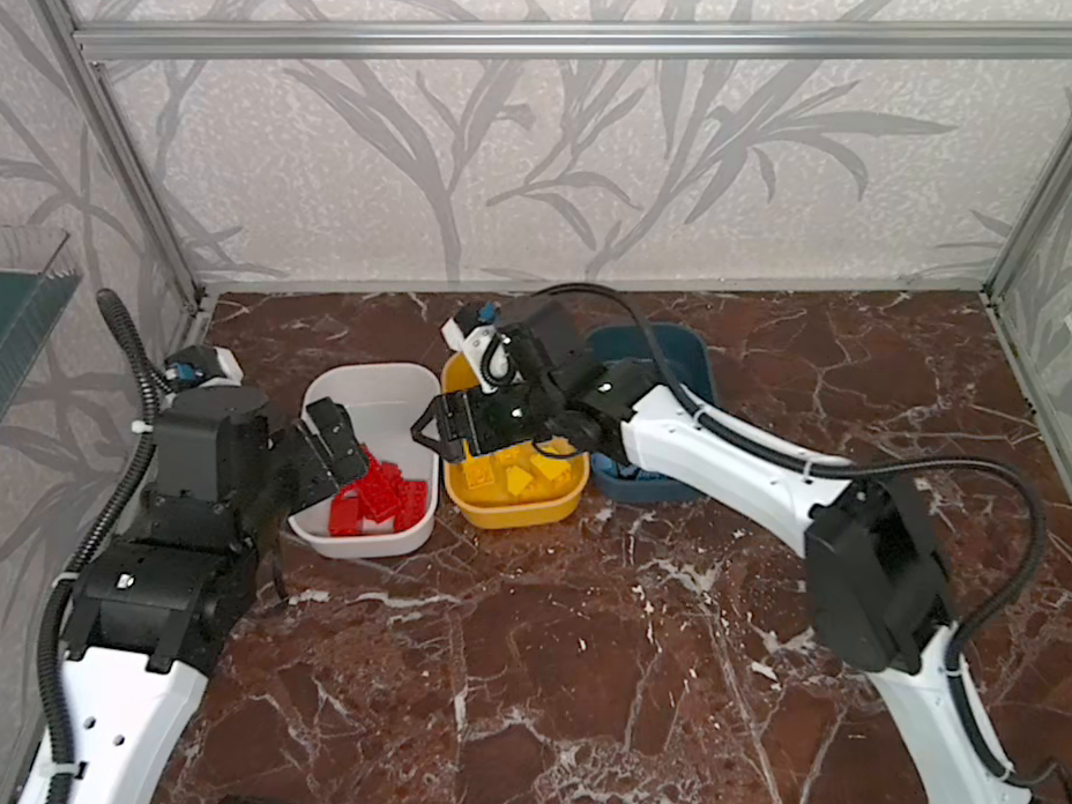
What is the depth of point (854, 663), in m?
0.59
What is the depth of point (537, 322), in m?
0.72
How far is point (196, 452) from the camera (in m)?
0.50
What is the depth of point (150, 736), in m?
0.44
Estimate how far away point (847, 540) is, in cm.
54.6
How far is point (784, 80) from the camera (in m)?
1.03
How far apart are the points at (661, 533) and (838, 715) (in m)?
0.26
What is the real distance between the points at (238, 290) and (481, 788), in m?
0.78
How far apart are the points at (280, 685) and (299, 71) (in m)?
0.69
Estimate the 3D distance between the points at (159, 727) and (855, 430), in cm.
86.5
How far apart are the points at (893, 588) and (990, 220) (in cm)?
80.1
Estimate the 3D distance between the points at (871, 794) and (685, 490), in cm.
39.2
